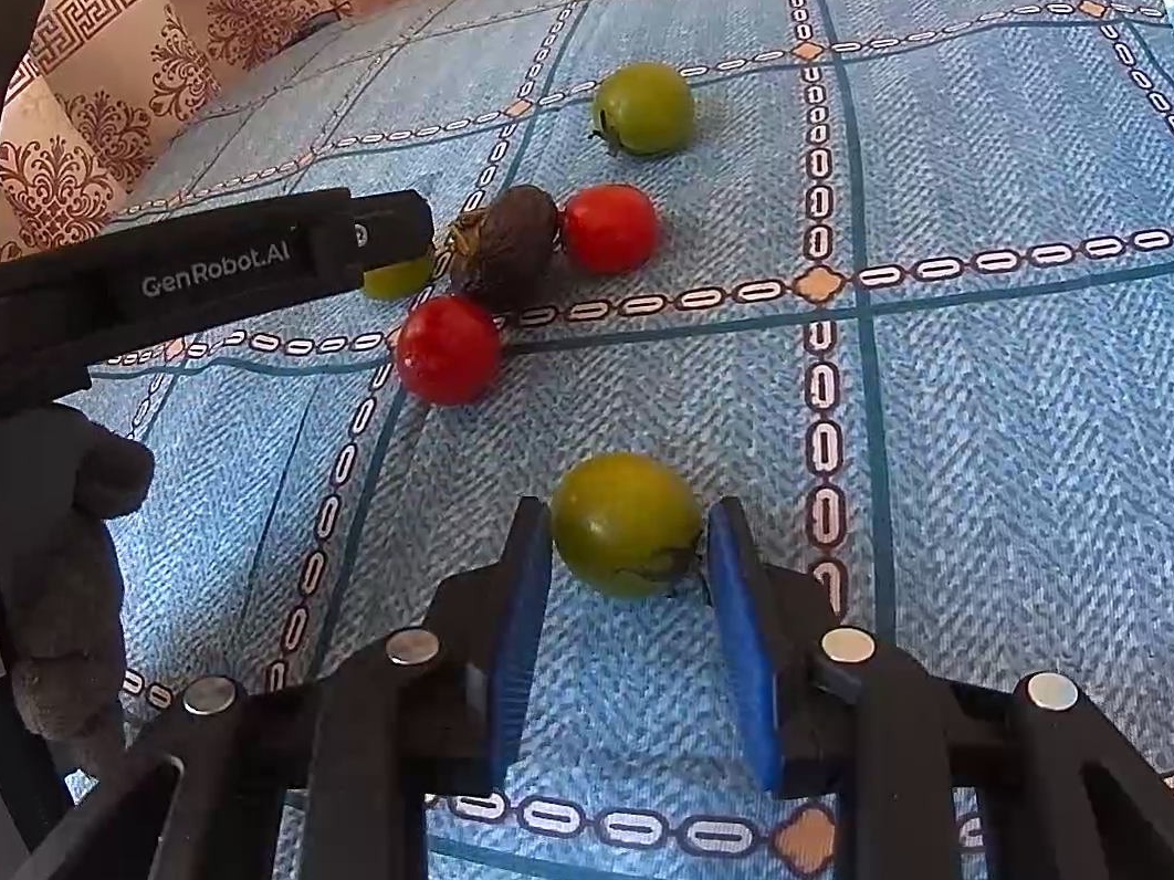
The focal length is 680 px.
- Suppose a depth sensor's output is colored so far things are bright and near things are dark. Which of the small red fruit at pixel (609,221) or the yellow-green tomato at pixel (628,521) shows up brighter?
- the small red fruit
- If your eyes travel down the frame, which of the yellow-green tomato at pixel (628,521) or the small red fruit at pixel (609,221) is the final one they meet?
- the yellow-green tomato
